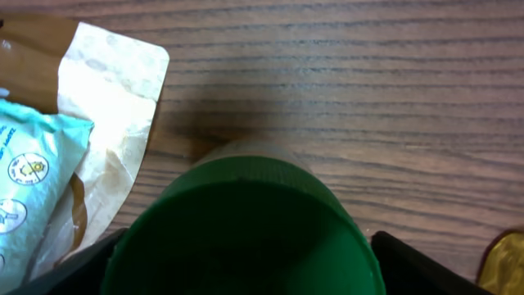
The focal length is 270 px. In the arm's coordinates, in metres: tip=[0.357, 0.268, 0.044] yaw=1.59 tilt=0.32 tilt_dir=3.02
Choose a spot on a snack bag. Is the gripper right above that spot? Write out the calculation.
Snack bag: at (44, 139)
Going straight down, the gripper lands at: (255, 200)
Gap right in the picture ≈ -0.088 m
Gap up in the picture ≈ 0.036 m
Picture right, in the arm's axes = (cos(yaw), sin(yaw)) = (cos(1.59), sin(1.59)) = (-0.019, 1.000)
Picture up, in the arm's axes = (-sin(yaw), cos(yaw)) = (-1.000, -0.019)
Move = gap right × picture right + gap up × picture up = -0.088 × (-0.019, 1.000) + 0.036 × (-1.000, -0.019) = (-0.034, -0.089) m
New position = tip + move = (0.357, 0.268) + (-0.034, -0.089) = (0.323, 0.179) m
Length of the move = √((-0.034)² + (-0.089)²) = 0.095 m
Lined up (within 0.02 m)? 0.095 ≥ 0.02, so no
